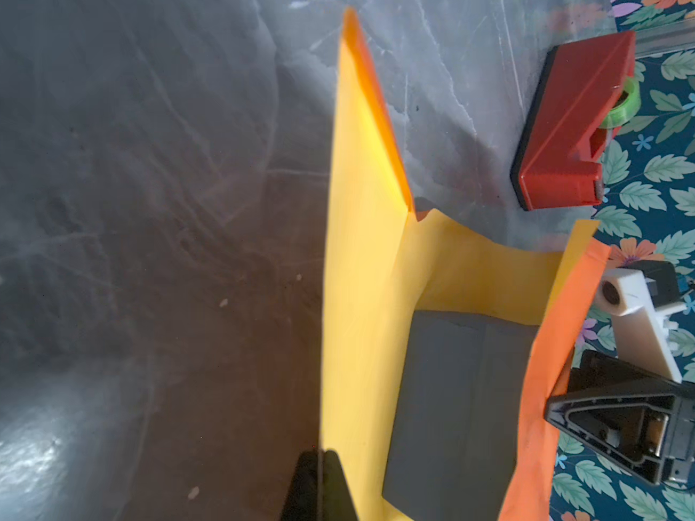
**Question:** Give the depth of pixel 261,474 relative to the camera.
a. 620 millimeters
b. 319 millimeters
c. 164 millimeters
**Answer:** c

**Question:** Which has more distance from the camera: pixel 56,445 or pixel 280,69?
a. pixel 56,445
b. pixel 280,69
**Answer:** b

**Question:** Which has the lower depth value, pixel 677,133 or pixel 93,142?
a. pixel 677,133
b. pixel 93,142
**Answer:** b

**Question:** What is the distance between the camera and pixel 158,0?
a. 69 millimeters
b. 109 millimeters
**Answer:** b

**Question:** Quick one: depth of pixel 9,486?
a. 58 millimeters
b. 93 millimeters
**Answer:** b

